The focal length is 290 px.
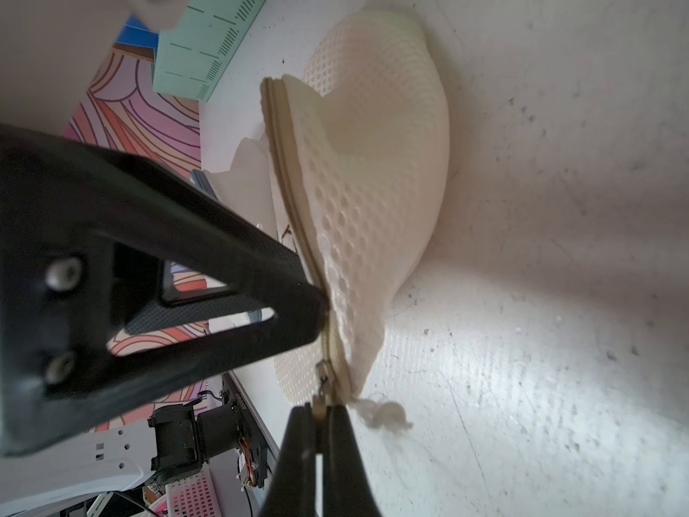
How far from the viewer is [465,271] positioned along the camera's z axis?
0.14 m

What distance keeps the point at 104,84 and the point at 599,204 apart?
74.6cm

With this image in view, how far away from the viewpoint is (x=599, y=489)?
0.11 m

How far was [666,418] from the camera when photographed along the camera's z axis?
97 mm

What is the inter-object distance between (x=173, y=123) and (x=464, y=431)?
2.331 feet

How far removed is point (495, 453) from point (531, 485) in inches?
0.60

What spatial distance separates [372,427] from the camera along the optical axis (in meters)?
0.20

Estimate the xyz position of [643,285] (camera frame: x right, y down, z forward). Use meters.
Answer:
(0.094, 0.008, 0.098)

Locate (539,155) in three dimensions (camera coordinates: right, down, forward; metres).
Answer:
(0.075, -0.037, 0.117)

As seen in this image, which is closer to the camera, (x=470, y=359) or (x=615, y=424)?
(x=615, y=424)

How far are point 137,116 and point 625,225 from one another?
2.413 feet

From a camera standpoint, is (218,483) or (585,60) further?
(218,483)

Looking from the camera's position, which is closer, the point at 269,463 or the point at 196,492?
the point at 269,463

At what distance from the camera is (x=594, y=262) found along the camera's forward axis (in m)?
0.11

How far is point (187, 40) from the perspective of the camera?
354mm

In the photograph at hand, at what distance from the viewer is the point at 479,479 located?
0.15m

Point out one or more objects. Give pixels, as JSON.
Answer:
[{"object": "zip", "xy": [283, 156]}]

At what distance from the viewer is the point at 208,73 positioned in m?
0.43
